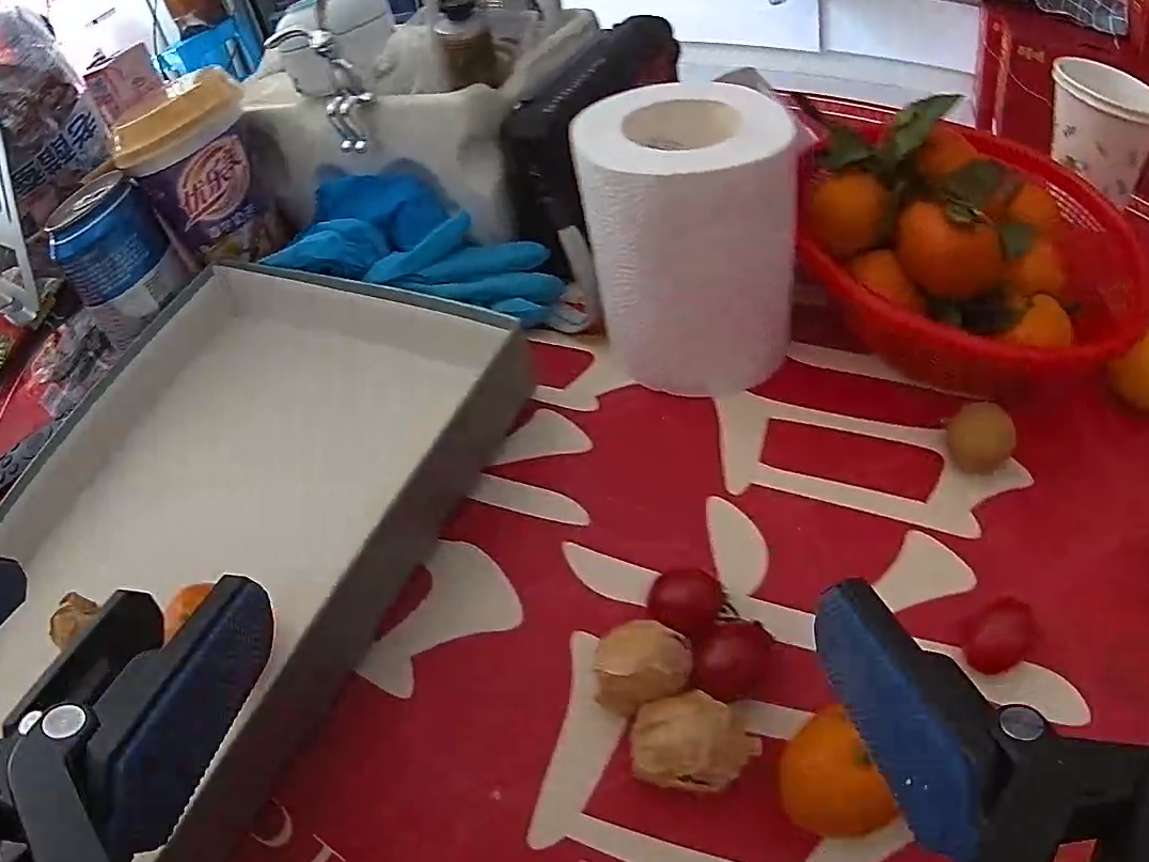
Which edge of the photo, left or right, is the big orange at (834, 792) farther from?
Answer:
left
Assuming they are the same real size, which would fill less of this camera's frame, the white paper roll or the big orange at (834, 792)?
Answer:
the white paper roll
